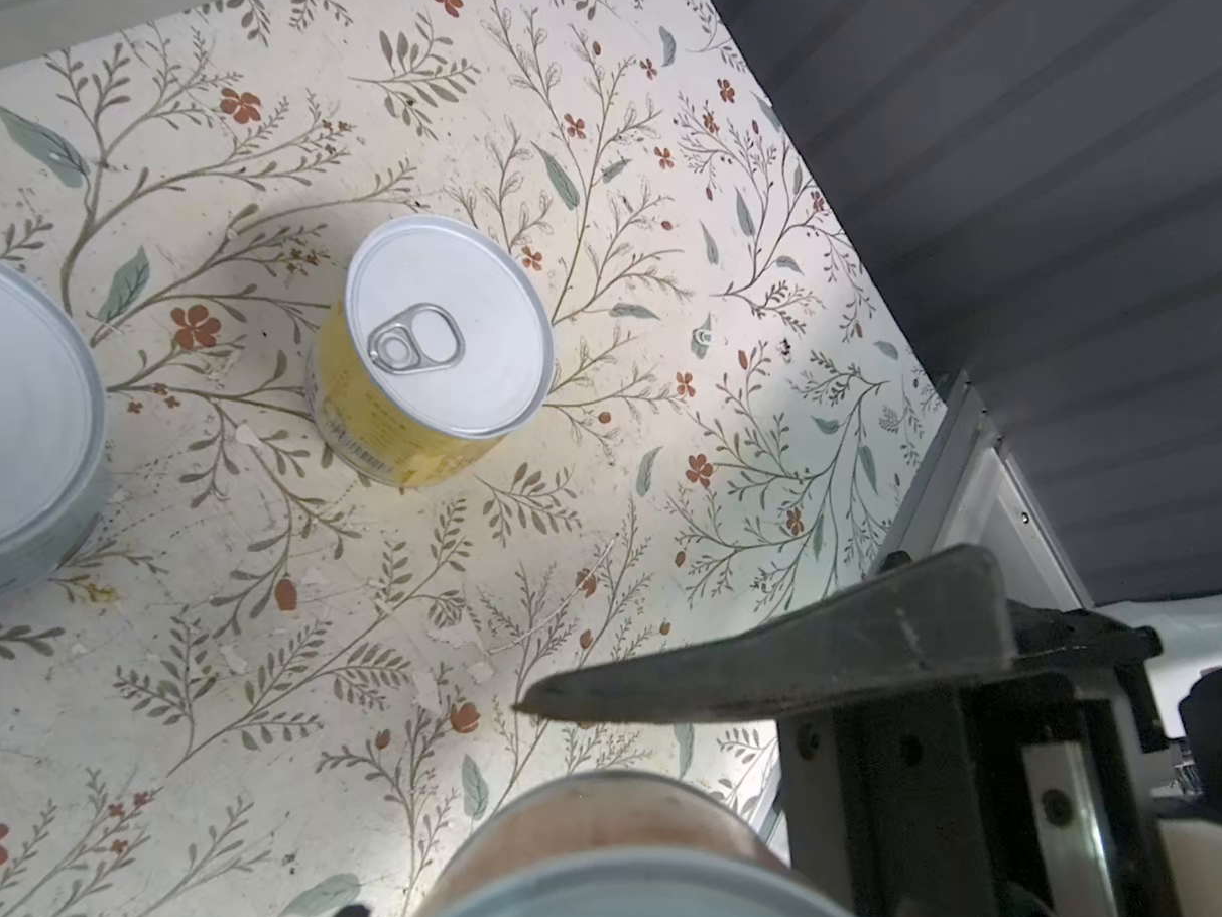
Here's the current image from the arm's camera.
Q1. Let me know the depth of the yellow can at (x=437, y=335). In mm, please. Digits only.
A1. 230

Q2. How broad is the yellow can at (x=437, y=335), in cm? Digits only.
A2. 7.3

